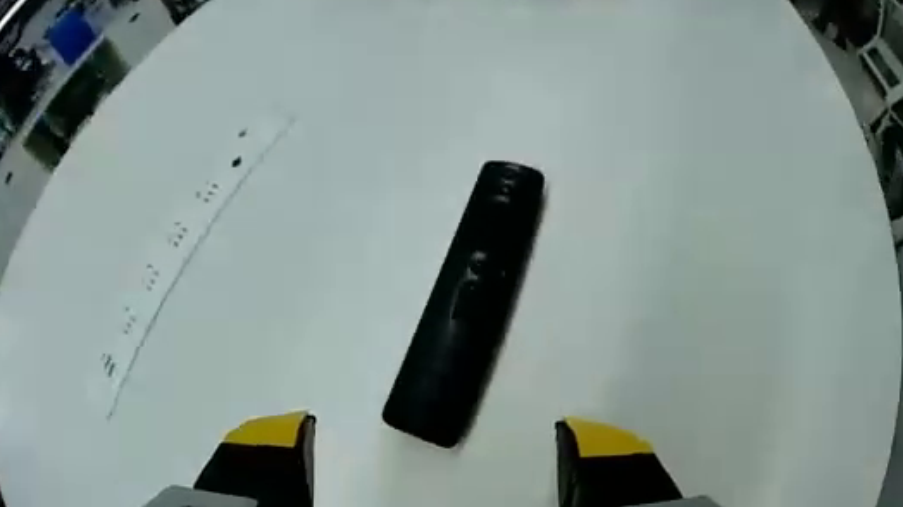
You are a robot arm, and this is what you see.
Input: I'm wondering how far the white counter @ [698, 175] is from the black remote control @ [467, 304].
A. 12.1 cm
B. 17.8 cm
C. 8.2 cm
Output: B.
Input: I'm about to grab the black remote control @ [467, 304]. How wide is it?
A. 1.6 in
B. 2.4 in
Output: A.
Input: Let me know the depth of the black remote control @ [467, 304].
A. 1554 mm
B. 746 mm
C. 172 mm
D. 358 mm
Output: C.
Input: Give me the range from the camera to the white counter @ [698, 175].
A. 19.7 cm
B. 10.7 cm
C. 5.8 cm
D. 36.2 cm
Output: A.
